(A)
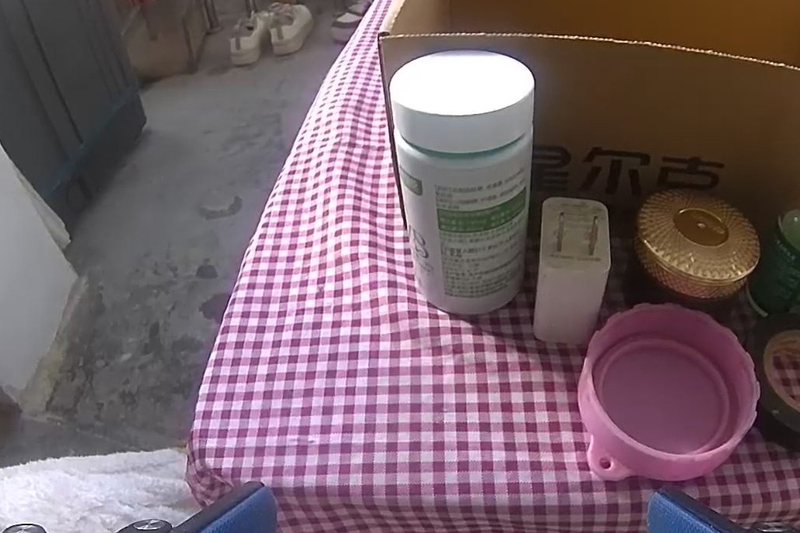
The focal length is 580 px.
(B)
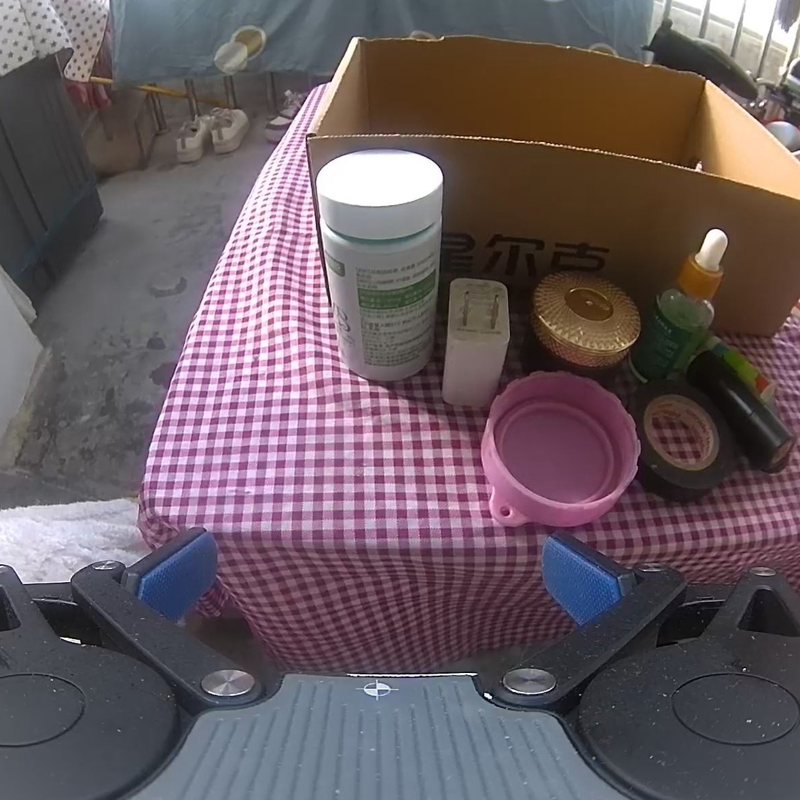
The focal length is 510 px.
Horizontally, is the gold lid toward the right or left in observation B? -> right
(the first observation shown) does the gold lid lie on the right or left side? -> right
